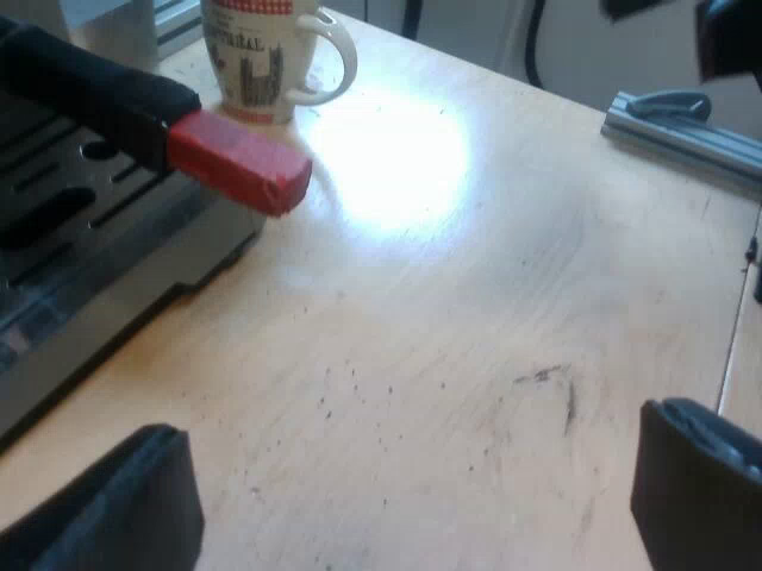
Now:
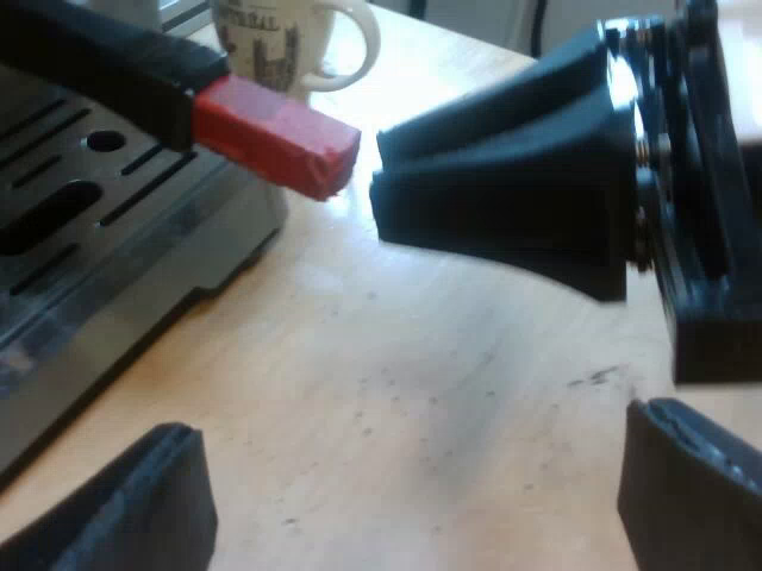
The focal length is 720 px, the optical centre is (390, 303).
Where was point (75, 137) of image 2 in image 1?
[73, 146]
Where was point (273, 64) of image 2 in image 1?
[258, 80]
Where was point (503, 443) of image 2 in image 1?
[450, 429]
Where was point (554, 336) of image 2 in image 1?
[505, 335]
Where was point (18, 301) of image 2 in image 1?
[18, 291]
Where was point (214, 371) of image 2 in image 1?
[193, 359]
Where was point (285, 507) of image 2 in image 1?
[250, 479]
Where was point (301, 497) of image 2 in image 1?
[265, 471]
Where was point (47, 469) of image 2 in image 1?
[39, 440]
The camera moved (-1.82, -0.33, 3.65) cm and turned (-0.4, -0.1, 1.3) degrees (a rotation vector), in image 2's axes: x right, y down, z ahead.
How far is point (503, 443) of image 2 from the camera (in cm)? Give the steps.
Match in image 1: (450, 429)
Lens distortion: small
With the camera's turn undone = (450, 429) rotated by (0.4, 0.1, -1.3) degrees = (454, 422)
Disparity in x = 454 - 503 = -49 px
Pixels from centre = 454 - 390 = 64 px
Depth = (focal length * move right - pixels from centre * move ahead) / disparity = (720 * (-1.82) - 64 * 3.65) / (-49) = (-1310.4 - 233.6) / (-49) = -1544 / (-49) = 31.5 cm
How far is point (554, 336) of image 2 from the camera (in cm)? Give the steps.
Match in image 1: (505, 335)
Lens distortion: small
With the camera's turn undone = (505, 335) rotated by (0.4, 0.1, -1.3) degrees = (507, 327)
Disparity in x = 507 - 554 = -47 px
Pixels from centre = 507 - 390 = 117 px
Depth = (focal length * move right - pixels from centre * move ahead) / disparity = (720 * (-1.82) - 117 * 3.65) / (-47) = (-1310.4 - 427.05) / (-47) = -1737.45 / (-47) = 37.0 cm
